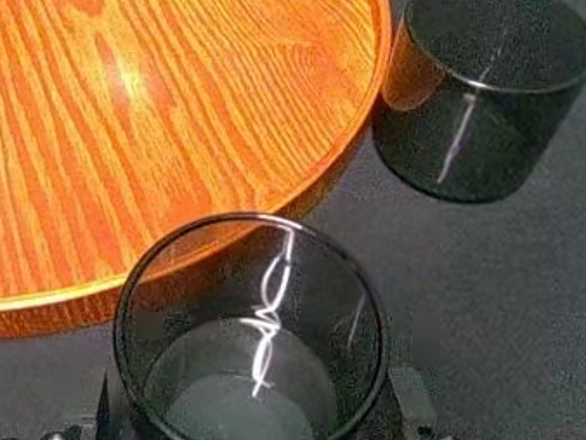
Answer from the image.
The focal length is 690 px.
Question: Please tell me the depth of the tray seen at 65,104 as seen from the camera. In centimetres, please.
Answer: 27.3cm

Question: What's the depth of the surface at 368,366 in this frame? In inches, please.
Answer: 7.0in

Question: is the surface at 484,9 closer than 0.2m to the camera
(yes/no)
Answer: no

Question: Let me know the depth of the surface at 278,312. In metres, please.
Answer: 0.216m

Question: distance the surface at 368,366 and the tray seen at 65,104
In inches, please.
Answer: 6.7in

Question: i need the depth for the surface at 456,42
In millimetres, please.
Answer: 281mm

